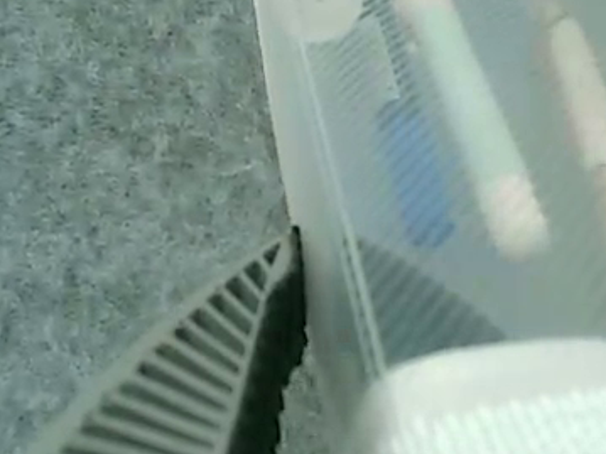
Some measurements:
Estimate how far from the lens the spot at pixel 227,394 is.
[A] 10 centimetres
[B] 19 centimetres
[A] 10 centimetres
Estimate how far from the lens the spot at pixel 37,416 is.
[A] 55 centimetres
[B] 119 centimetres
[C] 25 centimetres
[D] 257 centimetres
[C] 25 centimetres
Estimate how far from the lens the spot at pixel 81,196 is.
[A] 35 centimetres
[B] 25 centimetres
[B] 25 centimetres
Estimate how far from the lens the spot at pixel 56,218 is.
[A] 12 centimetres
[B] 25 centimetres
[B] 25 centimetres
